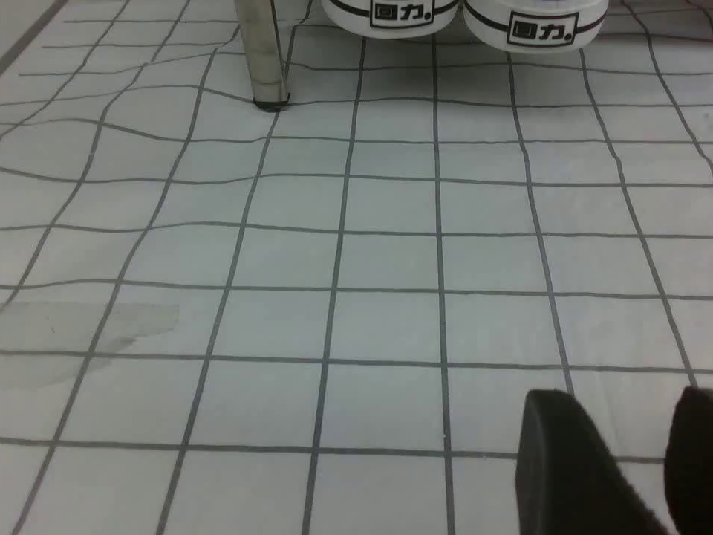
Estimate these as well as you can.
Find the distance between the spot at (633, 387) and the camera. The depth of the spot at (633, 387) is 25.5 cm.
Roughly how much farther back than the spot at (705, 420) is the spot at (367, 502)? The extra depth of the spot at (367, 502) over the spot at (705, 420) is 12.2 cm.
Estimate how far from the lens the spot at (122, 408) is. The camera is separated from the spot at (122, 408) by 25.7 cm.
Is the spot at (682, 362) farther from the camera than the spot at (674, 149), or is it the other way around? Between the spot at (682, 362) and the spot at (674, 149), the greater distance from the camera belongs to the spot at (674, 149).
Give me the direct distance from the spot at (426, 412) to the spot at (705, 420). Between the spot at (426, 412) and the spot at (705, 420), the distance is 15.2 cm.
